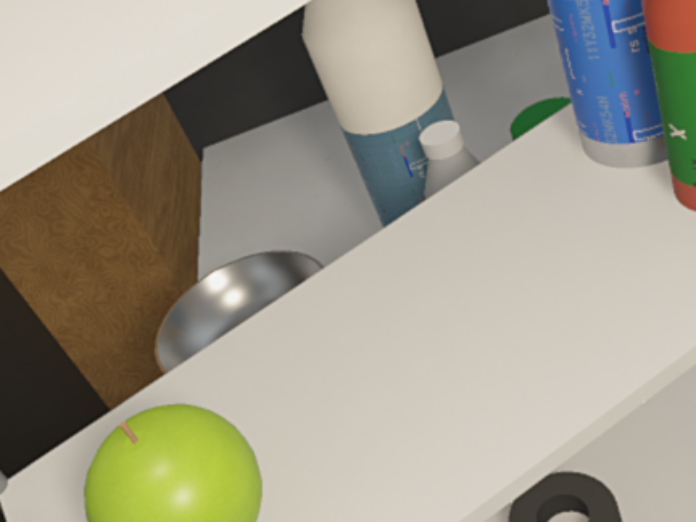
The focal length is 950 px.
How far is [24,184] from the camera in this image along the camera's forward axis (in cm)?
129.5

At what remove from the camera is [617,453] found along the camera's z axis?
0.62 m

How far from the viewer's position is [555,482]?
59.5 centimetres

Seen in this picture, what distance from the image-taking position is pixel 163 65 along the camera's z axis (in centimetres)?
23.2

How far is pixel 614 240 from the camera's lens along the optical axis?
0.45 m

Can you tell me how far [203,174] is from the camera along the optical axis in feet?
3.69

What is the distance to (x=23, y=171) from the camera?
0.23m

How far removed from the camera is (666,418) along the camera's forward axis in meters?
0.63
